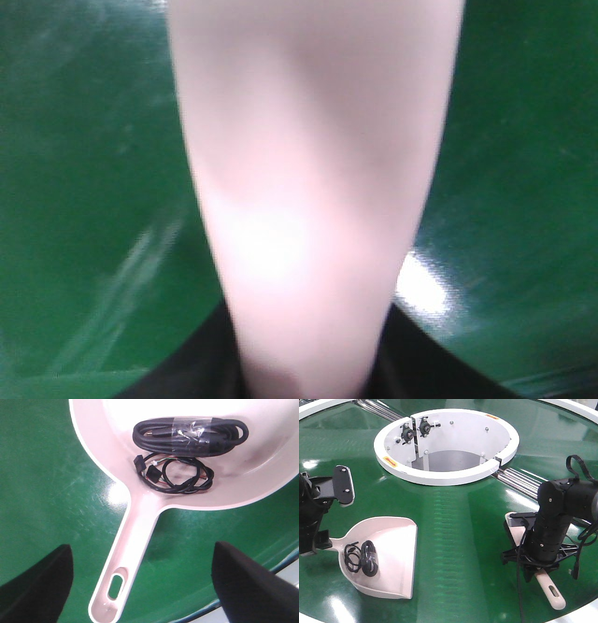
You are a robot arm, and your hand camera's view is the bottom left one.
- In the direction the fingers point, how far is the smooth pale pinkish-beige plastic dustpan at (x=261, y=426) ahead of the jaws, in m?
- 0.125 m.
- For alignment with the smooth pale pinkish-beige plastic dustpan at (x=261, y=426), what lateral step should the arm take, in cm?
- Right by 11.3 cm.
